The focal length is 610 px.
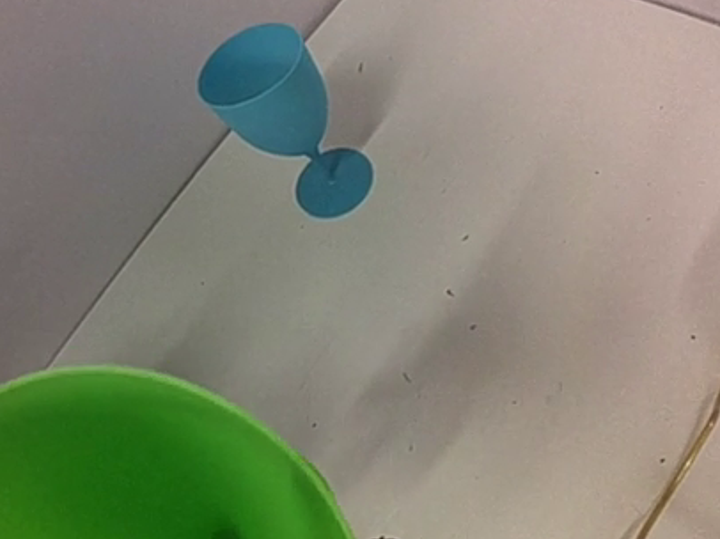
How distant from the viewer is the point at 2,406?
10.1cm

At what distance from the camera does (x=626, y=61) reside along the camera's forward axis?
1.654 ft

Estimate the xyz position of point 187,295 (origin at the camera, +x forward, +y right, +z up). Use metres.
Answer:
(0.557, -0.162, -0.024)

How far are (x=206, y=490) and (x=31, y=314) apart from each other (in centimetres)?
49.5

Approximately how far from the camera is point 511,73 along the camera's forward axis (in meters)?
0.540

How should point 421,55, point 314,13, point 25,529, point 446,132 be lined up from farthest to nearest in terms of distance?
1. point 314,13
2. point 421,55
3. point 446,132
4. point 25,529

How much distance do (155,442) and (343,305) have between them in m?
0.377

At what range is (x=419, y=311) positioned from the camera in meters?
0.473

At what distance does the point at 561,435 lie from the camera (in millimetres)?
396

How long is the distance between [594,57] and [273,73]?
0.297 m

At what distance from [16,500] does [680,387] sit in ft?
1.321

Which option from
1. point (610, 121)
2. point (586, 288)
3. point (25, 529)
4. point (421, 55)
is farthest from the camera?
point (421, 55)

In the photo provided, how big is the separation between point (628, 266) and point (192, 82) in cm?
43.3

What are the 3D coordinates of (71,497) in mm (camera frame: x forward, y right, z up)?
(119, -63, -52)

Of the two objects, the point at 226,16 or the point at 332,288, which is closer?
the point at 332,288

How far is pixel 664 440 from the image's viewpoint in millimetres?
370

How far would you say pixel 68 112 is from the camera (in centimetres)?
47.9

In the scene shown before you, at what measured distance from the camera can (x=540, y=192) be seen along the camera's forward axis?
481 mm

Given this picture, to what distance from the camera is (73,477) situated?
0.388ft

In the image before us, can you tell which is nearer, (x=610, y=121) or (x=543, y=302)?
(x=543, y=302)

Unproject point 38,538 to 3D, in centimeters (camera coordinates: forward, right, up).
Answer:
(11.4, -7.0, -6.1)

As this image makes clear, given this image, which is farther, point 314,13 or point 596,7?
point 314,13

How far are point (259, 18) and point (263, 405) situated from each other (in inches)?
15.43
